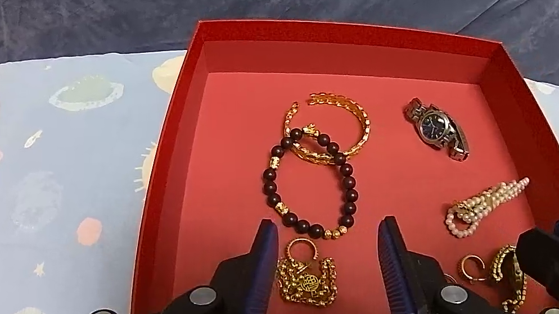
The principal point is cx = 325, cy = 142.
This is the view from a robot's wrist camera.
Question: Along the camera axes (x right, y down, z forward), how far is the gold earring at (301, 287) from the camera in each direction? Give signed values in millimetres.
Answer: (-15, 75, 173)

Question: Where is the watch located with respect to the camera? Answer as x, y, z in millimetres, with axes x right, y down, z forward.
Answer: (74, -14, 239)

